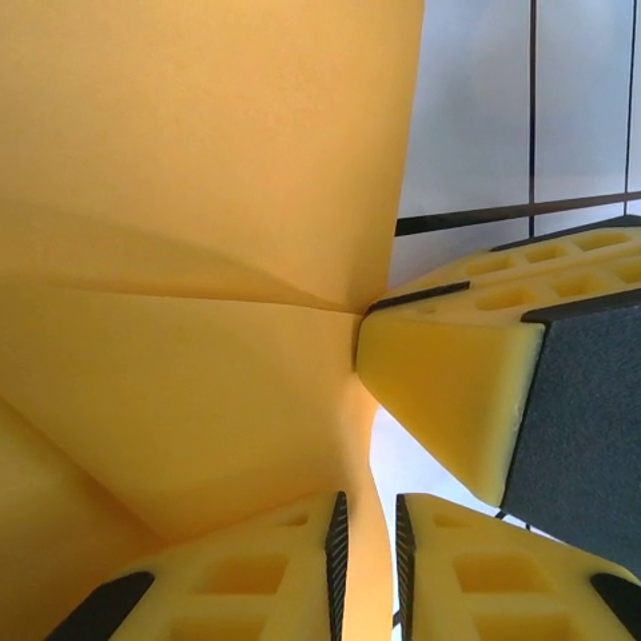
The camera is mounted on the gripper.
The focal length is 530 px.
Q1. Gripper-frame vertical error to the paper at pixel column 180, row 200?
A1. Up: 5.3 cm.

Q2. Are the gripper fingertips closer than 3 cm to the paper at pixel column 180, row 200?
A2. No.

